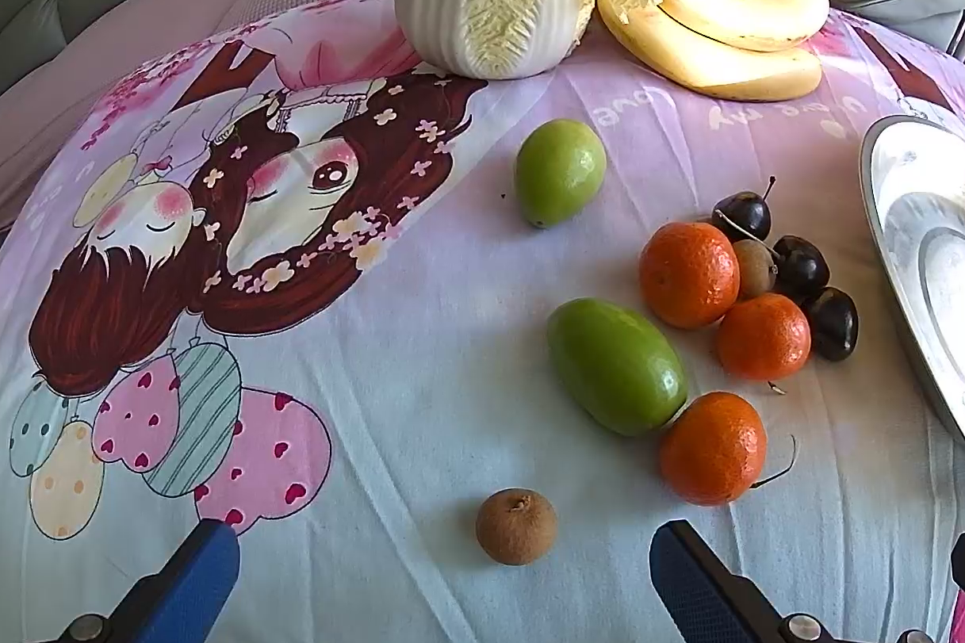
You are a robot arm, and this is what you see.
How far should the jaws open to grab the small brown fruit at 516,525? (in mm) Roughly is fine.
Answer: 25 millimeters
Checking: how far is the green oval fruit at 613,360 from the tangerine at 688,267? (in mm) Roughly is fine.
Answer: 47 millimeters
